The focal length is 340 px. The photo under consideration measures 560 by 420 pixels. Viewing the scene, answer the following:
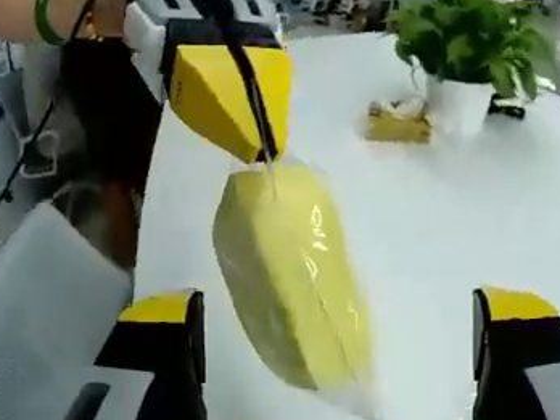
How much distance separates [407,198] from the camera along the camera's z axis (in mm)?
517

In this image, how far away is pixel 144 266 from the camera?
463mm

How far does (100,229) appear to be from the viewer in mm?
1762

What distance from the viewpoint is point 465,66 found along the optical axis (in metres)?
0.531

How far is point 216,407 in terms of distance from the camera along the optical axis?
29.9 centimetres

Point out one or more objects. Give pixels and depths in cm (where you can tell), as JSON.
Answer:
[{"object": "white table", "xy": [546, 200], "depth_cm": 44.6}, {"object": "clear plastic bag", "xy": [367, 399]}]

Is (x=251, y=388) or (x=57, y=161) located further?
(x=57, y=161)

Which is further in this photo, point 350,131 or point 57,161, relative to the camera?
point 57,161

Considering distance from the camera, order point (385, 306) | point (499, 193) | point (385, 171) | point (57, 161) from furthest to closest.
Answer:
point (57, 161)
point (385, 171)
point (499, 193)
point (385, 306)

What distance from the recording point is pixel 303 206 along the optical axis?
0.119 metres

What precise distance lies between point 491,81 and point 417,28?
0.184 meters

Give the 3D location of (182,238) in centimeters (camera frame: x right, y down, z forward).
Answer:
(-14.8, 4.7, 50.4)

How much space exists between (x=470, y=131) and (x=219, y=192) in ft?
1.762

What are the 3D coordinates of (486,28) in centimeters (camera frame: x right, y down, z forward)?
(37.5, -32.6, 47.1)

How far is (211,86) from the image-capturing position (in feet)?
0.356

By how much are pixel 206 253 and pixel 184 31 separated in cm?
38.6

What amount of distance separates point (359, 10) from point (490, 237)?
5.799m

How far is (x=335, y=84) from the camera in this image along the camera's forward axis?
0.989 metres
